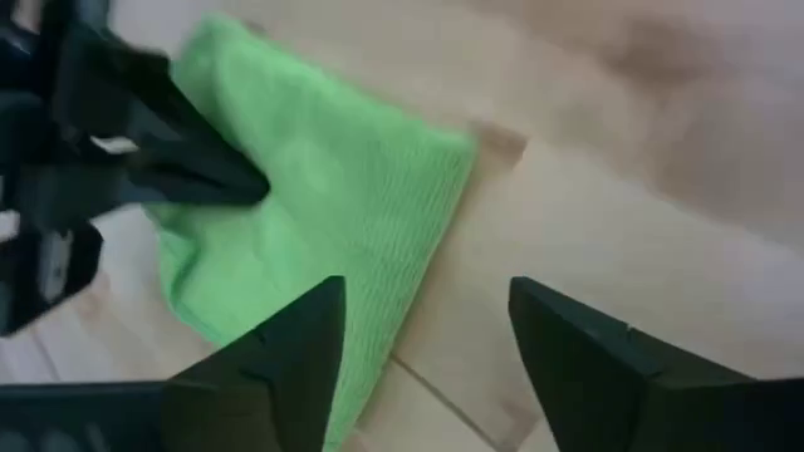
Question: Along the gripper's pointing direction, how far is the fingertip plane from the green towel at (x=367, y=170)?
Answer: Around 5.7 cm

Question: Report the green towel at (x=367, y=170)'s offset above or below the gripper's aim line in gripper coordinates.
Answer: Up 2.1 cm

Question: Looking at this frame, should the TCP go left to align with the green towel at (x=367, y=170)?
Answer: Yes

